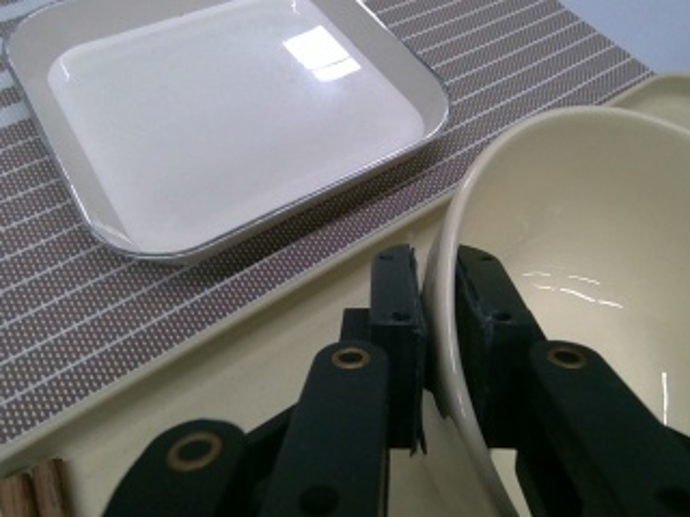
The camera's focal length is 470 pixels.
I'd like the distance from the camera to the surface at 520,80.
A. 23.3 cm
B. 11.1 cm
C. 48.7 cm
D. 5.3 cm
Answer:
A. 23.3 cm
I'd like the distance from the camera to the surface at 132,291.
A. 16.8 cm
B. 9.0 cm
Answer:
A. 16.8 cm
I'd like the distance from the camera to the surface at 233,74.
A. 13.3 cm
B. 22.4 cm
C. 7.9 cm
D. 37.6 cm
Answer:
B. 22.4 cm
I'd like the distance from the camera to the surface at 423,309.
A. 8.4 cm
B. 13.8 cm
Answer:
A. 8.4 cm
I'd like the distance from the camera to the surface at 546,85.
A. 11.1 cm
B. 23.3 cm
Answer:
B. 23.3 cm
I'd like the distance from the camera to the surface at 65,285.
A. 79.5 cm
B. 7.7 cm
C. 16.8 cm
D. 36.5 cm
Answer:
C. 16.8 cm
